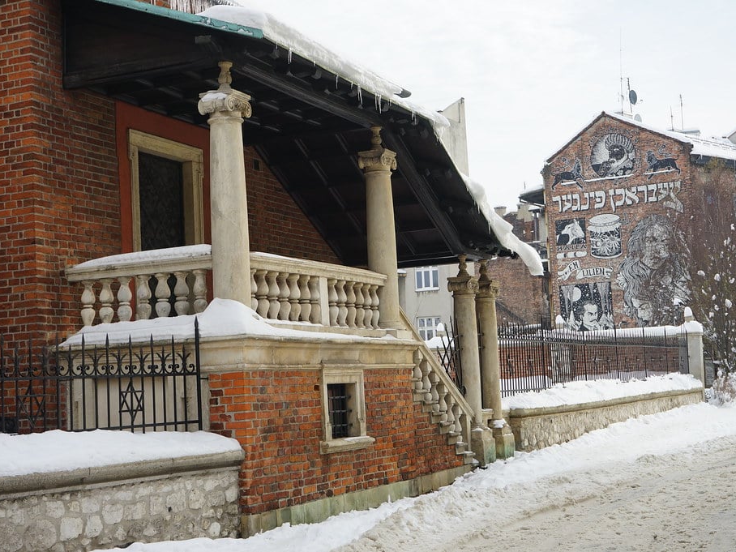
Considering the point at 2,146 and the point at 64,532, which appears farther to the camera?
the point at 2,146

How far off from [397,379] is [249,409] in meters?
3.42

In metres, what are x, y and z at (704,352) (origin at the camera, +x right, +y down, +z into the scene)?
(11.54, 2.61, 35.38)

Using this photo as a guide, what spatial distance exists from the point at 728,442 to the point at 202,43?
42.0 feet

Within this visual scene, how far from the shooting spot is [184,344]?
9.90 m

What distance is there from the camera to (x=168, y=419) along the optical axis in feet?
33.5

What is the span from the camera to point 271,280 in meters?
11.0

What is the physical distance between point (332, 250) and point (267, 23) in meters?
7.04

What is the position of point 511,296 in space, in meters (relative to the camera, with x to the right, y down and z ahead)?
(7.74, 1.10, 55.70)

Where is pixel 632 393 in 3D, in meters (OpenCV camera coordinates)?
(6.00, 2.67, 23.40)

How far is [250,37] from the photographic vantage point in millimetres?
9954

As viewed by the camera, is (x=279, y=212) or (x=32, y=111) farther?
(x=279, y=212)

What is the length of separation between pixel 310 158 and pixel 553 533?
6.89 meters

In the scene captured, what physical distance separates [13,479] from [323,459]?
433 cm

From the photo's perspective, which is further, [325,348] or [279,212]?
[279,212]

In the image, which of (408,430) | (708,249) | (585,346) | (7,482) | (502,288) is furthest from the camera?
(502,288)

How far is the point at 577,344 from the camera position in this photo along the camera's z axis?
21.9 meters

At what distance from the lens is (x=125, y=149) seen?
474 inches

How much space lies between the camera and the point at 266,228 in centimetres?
1490

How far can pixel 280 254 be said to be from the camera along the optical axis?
1533 centimetres

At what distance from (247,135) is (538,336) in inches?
323

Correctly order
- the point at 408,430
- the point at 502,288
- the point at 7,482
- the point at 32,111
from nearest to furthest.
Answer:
the point at 7,482 < the point at 32,111 < the point at 408,430 < the point at 502,288

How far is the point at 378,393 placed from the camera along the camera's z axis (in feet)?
41.0
